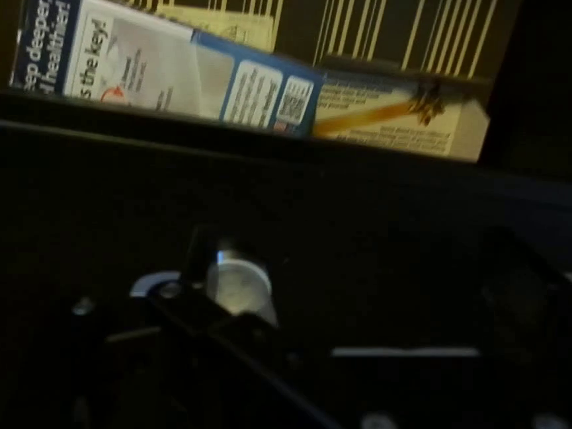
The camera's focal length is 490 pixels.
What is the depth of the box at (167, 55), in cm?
29.2
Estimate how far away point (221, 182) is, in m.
0.28
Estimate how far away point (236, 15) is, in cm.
41.7
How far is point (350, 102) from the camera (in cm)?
45.2
